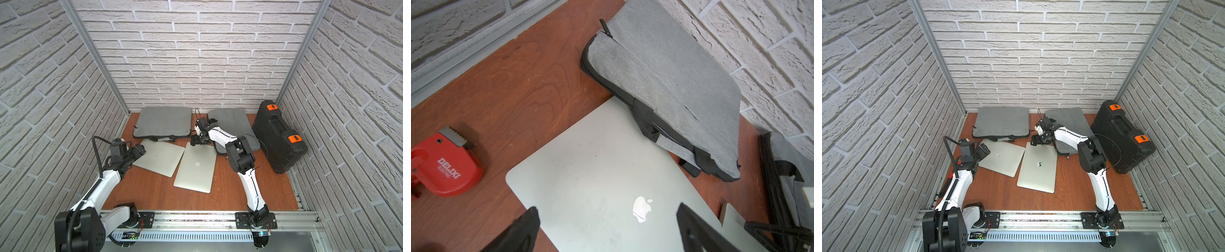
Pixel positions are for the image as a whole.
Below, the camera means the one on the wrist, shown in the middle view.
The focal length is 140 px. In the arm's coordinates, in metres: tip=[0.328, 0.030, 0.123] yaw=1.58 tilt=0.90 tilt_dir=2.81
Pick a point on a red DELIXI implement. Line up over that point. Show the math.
Red DELIXI implement: at (444, 172)
Where the gripper would land: (579, 197)
Gap right in the picture: about -0.136 m
Gap up in the picture: about 0.025 m
Picture right, in the arm's axes = (cos(yaw), sin(yaw)) = (cos(1.58), sin(1.58)) = (-0.009, 1.000)
Picture up, in the arm's axes = (-sin(yaw), cos(yaw)) = (-1.000, -0.009)
Move = gap right * picture right + gap up * picture up = -0.136 * (-0.009, 1.000) + 0.025 * (-1.000, -0.009) = (-0.024, -0.136) m
Goal = tip + move = (0.328, 0.030) + (-0.024, -0.136) = (0.304, -0.106) m
Length of the move = sqrt((-0.024)^2 + (-0.136)^2) = 0.138 m
Lined up already (within 0.02 m)? 0.138 >= 0.02, so no
